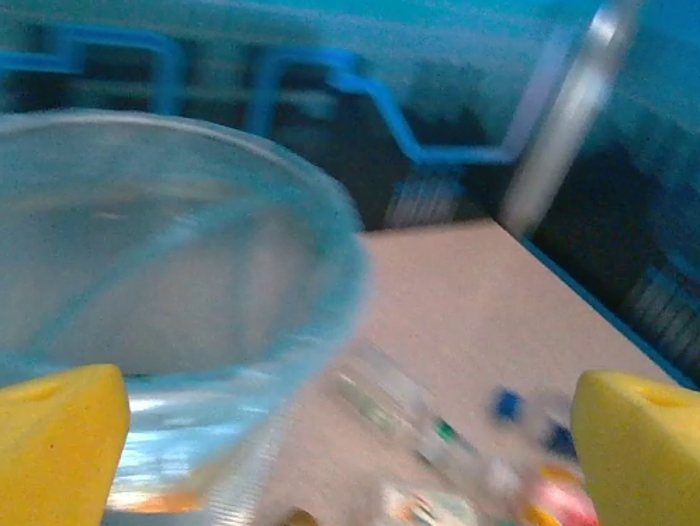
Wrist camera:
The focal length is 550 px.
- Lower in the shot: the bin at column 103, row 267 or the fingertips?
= the fingertips
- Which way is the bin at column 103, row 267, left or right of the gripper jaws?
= left
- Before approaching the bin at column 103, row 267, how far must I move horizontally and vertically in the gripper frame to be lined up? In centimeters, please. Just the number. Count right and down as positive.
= [-19.9, 18.0]
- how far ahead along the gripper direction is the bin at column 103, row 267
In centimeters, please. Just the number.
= 29.7
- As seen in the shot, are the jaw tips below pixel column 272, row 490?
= no
